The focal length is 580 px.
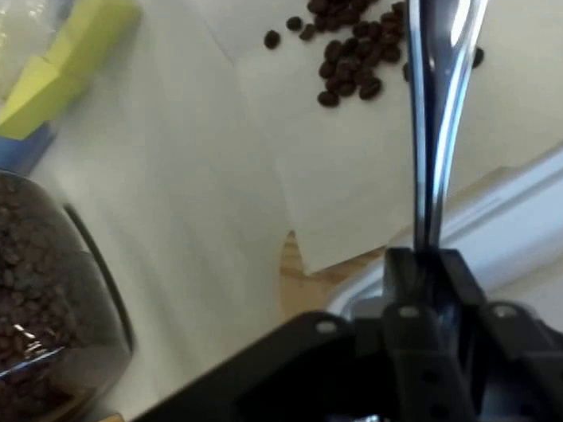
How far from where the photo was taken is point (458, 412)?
86 millimetres

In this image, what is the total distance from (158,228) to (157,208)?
14 millimetres

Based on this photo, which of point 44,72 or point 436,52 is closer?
point 436,52

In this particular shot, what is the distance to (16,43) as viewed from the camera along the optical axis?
0.42 meters

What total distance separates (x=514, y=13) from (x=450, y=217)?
0.11 metres

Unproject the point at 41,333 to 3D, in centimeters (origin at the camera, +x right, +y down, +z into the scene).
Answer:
(-13.2, 6.8, 32.8)

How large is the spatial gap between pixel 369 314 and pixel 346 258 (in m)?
0.16

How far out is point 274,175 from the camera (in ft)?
1.06

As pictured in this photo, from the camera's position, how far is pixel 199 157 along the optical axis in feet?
1.18

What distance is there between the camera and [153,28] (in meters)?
0.38

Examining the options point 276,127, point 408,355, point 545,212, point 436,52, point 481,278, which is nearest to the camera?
point 408,355

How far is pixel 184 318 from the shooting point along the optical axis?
375 mm

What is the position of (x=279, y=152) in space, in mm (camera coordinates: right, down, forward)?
(-1, -32, 319)

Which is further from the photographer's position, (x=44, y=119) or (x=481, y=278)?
(x=44, y=119)

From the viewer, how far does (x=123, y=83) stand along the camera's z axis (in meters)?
0.40

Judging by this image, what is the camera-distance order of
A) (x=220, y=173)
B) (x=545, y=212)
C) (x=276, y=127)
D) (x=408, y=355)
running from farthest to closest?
(x=220, y=173) → (x=276, y=127) → (x=545, y=212) → (x=408, y=355)

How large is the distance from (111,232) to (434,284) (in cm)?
29.9

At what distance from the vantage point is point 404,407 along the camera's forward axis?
0.287 feet

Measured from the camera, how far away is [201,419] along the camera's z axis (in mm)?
93

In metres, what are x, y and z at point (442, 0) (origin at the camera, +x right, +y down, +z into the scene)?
(0.038, -0.050, 0.139)

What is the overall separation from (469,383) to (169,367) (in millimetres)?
289

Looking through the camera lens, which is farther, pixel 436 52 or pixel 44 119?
pixel 44 119

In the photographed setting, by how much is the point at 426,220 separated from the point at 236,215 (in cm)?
19.4
